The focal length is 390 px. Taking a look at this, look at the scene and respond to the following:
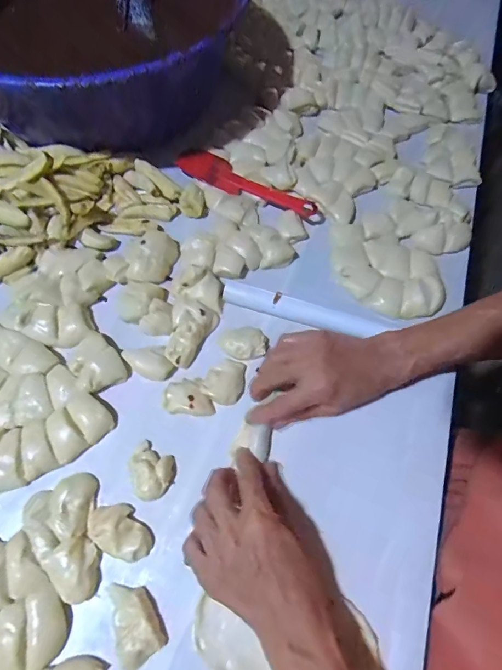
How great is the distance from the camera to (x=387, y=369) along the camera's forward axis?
1.233ft

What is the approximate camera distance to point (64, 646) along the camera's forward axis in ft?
1.04

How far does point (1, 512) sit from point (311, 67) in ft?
2.39

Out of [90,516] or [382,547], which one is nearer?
[90,516]

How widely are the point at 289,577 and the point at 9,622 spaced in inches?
8.92

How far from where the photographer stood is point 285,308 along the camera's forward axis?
44.2cm

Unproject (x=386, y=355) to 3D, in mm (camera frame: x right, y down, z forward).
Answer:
(131, 20, 383)

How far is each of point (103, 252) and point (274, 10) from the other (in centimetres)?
59.9

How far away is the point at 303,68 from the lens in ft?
2.06

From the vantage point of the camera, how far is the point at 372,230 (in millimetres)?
503

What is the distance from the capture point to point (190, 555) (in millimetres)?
320

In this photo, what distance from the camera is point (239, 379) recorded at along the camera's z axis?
41.4 cm

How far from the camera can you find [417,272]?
0.48 m

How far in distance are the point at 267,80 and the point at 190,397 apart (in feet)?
1.66

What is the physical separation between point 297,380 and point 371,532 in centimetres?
18.8

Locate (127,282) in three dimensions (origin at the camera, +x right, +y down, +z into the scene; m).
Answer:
(-0.144, -0.061, 0.460)

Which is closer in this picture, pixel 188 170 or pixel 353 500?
pixel 353 500

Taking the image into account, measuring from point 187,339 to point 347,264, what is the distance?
216mm

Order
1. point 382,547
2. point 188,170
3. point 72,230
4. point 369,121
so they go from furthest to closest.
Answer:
point 369,121 > point 188,170 > point 72,230 > point 382,547

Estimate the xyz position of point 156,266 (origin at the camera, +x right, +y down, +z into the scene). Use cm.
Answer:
(-11.0, -8.0, 46.0)

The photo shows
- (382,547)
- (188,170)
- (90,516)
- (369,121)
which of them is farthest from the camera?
(369,121)

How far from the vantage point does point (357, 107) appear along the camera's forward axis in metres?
0.60

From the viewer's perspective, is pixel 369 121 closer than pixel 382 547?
No
